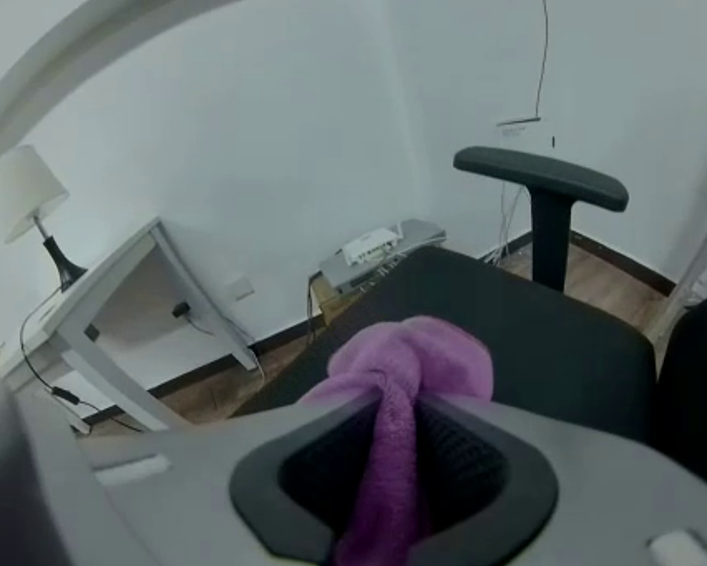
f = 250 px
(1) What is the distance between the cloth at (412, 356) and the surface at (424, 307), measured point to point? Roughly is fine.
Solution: roughly 0.26 m
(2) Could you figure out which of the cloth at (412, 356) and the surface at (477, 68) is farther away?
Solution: The surface at (477, 68) is more distant.
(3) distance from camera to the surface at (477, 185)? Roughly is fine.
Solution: About 0.90 m from the camera.
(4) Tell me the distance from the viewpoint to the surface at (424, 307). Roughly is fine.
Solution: 0.36 m, roughly.
